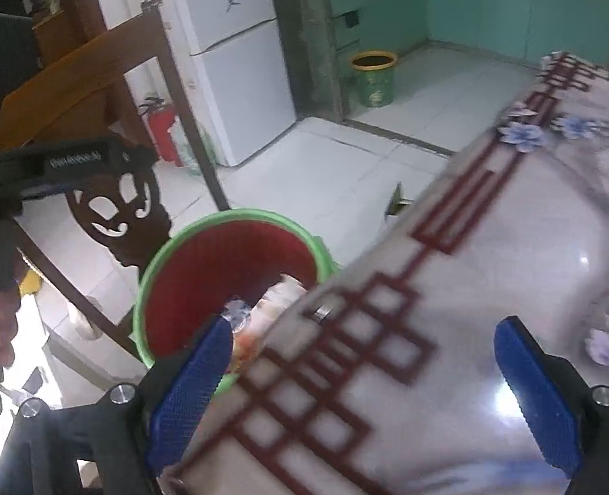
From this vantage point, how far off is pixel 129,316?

25.5 in

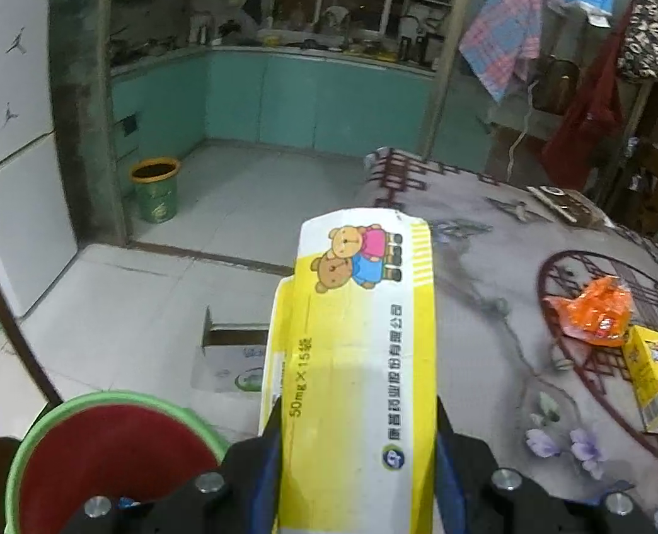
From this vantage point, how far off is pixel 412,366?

4.0 in

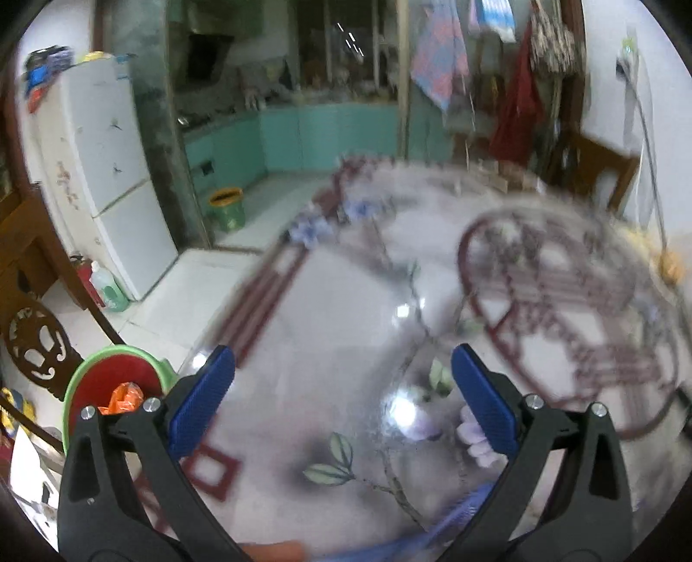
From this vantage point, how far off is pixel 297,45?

86.0 in

